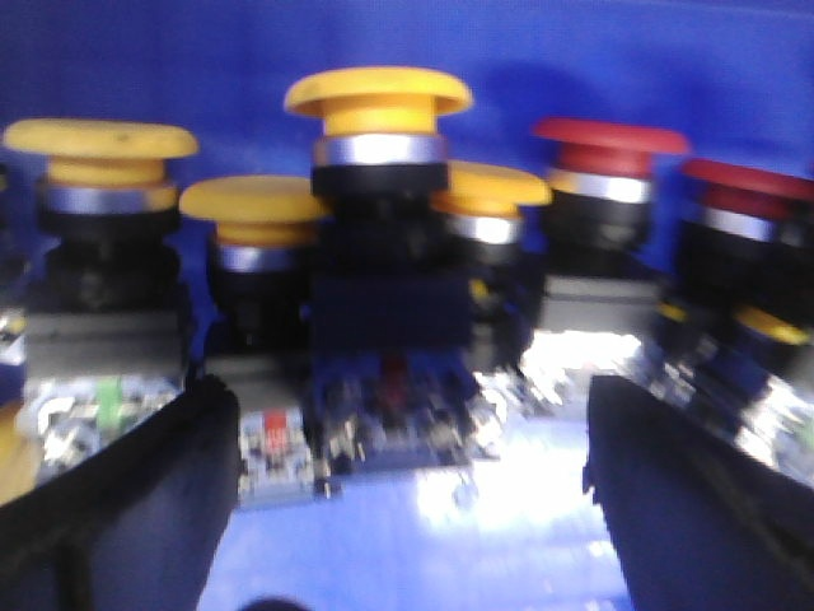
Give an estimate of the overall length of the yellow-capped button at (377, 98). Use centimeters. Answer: 3.9 cm
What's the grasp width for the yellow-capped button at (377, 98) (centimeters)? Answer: 1.2 cm
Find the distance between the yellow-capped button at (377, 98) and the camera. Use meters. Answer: 0.120 m
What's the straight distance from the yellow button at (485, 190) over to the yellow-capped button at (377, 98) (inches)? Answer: 1.5 in
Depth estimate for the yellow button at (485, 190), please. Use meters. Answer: 0.146 m
